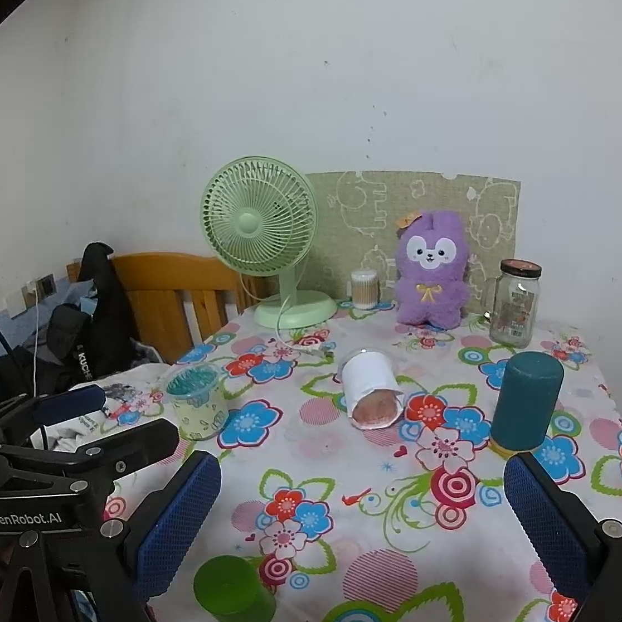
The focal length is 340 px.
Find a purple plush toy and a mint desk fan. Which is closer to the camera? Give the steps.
Purple plush toy: at (433, 252), depth ≈ 58.8 cm
Mint desk fan: at (257, 209), depth ≈ 49.6 cm
Compare the depths: 49.6 < 58.8
Answer: mint desk fan
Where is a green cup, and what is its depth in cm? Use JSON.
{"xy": [229, 589], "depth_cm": 18.0}
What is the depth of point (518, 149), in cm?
51.0
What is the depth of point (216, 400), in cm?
37.0
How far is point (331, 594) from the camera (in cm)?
22.1
